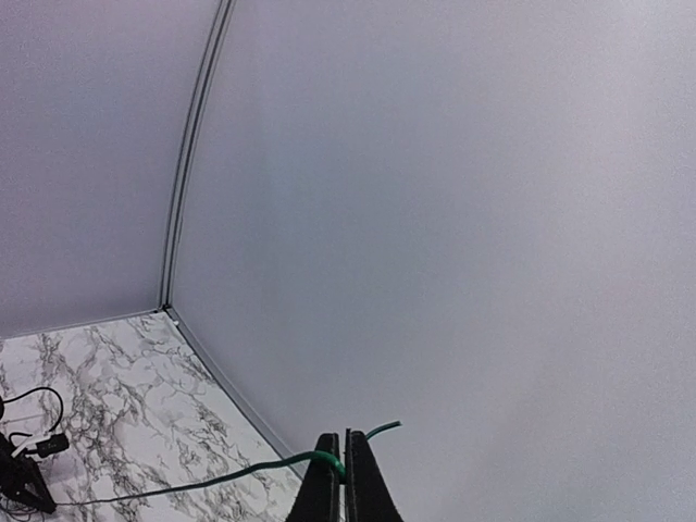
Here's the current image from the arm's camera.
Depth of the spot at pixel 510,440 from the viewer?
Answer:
Its depth is about 40.3 centimetres.
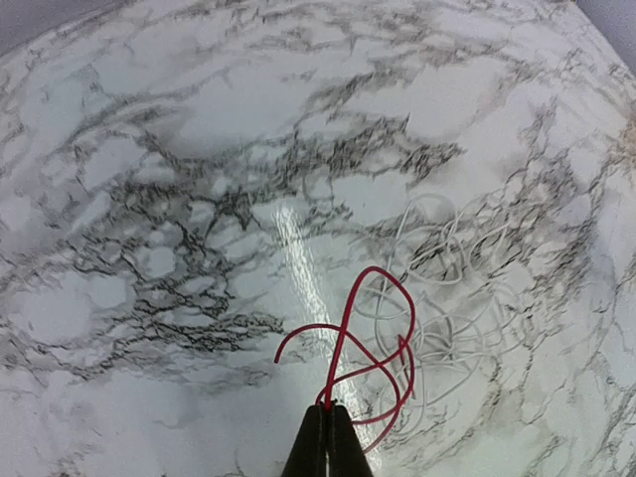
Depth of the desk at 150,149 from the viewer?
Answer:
Its depth is about 22.9 centimetres.
